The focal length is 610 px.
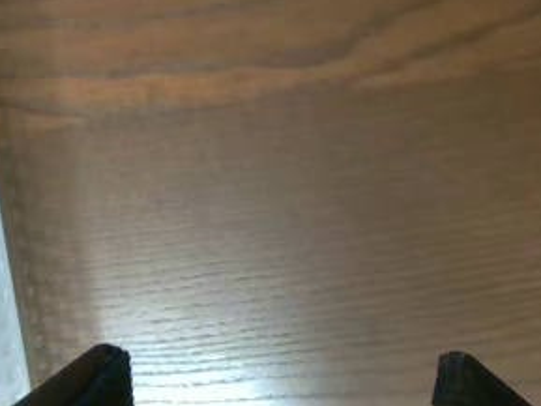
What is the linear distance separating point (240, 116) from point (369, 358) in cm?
14.4

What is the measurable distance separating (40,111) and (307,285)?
0.167 meters

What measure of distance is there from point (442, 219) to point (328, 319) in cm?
7.9

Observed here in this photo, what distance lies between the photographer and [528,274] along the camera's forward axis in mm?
316

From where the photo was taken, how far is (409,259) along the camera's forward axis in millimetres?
318

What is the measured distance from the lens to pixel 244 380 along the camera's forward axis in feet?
1.084

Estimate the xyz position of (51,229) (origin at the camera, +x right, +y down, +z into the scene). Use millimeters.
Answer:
(-116, 14, 324)

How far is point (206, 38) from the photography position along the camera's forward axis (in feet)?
1.010

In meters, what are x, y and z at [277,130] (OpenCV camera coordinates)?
(0.004, -0.038, 0.312)

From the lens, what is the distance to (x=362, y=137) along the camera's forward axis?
311mm

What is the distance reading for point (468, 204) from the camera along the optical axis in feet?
1.027

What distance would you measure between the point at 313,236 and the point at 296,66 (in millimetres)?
88

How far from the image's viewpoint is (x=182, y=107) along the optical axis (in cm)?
31.3

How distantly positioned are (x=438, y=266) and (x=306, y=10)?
0.489 feet

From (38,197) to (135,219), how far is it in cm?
5.3

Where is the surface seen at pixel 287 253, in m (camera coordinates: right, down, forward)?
(0.009, 0.026, 0.321)

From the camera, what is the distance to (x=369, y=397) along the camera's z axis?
1.078 feet

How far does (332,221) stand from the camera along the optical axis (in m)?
0.317
